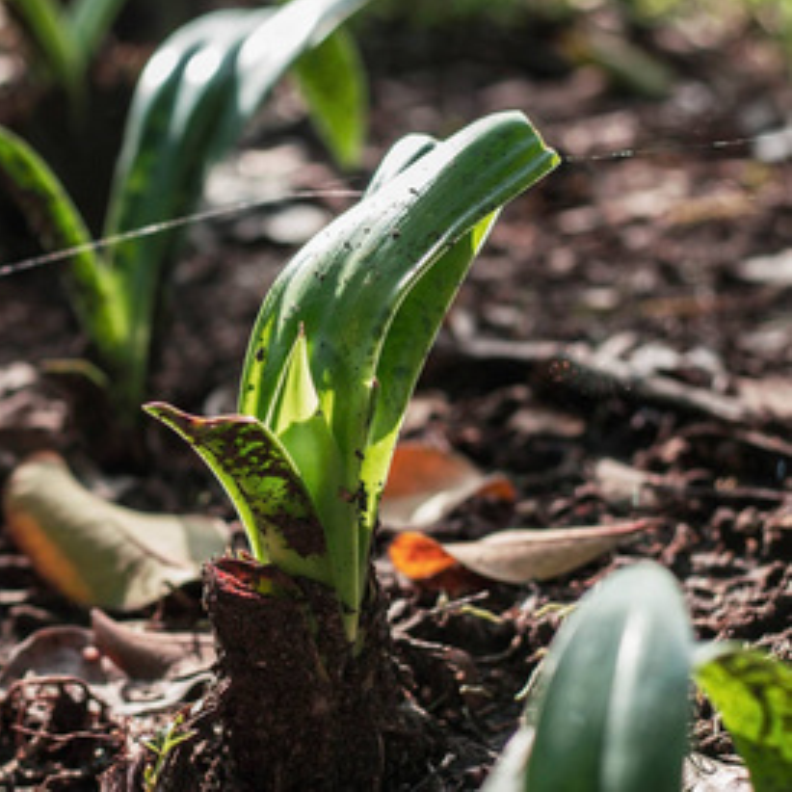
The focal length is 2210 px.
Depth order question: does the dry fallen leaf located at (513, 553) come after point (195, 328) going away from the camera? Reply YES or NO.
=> NO
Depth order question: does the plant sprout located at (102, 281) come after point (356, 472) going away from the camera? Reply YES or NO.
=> YES
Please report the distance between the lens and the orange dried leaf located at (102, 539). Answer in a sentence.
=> I'd estimate 21.3 inches.
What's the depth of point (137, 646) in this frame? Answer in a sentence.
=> Point (137, 646) sits about 19.9 inches away.
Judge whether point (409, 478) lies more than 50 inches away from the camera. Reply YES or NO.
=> NO
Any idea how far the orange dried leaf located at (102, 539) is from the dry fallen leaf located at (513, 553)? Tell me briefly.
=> Roughly 3.9 inches in a straight line.
